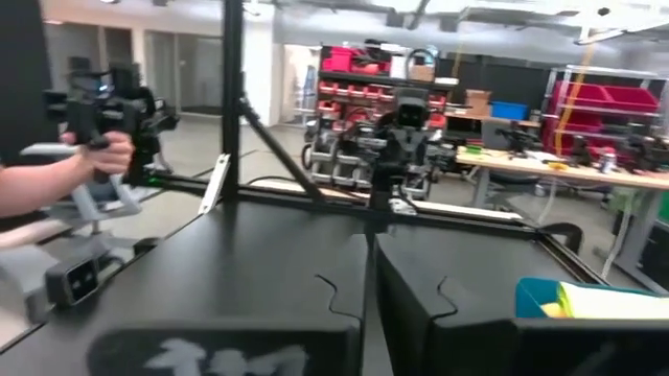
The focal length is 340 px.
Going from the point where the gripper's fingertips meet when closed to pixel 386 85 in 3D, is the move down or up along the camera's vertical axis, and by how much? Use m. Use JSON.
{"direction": "up", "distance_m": 0.700}

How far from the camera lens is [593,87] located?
3.764 m

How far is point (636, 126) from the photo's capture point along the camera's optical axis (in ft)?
11.853

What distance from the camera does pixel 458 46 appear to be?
4.366m

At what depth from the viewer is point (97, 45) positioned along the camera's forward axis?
4099 mm

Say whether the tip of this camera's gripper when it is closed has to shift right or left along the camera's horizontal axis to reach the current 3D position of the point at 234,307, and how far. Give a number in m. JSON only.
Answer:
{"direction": "left", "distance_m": 0.137}

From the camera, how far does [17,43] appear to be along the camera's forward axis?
1.912m

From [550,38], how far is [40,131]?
526.7 cm

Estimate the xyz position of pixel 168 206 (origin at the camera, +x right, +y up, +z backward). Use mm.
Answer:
(-361, -35, -730)

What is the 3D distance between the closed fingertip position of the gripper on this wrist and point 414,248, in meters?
0.550

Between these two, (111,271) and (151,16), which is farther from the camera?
(151,16)

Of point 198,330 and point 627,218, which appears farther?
point 627,218

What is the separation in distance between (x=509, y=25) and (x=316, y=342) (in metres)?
5.283

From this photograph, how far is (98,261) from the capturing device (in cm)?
43.6

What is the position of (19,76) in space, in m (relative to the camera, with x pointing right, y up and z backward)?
(-1.833, 0.657, -1.946)

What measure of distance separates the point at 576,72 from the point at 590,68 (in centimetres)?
33.8

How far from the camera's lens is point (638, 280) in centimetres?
225.6

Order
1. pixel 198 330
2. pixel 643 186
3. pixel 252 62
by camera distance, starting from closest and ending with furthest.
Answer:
pixel 198 330 < pixel 643 186 < pixel 252 62

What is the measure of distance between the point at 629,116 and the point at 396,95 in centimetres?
431.1

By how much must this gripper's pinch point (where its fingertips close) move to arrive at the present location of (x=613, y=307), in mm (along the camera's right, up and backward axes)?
(276, -103, -237)

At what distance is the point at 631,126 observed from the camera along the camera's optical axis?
362.5 centimetres

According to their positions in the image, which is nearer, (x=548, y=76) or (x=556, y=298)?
(x=556, y=298)

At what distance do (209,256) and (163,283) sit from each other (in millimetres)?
89

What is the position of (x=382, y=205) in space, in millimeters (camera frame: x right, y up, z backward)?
(104, -34, -769)

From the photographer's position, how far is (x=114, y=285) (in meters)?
0.438

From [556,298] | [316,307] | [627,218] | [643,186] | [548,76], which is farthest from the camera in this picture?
[548,76]

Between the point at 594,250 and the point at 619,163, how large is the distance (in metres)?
0.777
